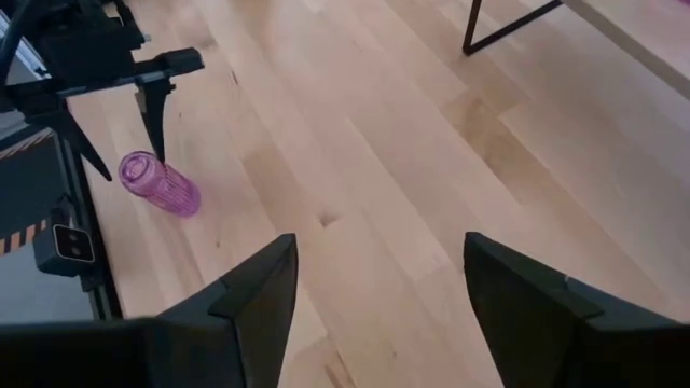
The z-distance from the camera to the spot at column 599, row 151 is 0.375 metres.
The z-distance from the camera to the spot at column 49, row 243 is 0.355 metres.
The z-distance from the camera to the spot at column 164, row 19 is 0.549 metres.
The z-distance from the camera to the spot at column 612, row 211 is 0.350 metres.
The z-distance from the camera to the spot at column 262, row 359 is 0.075 metres.
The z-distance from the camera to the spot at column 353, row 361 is 0.330 metres.
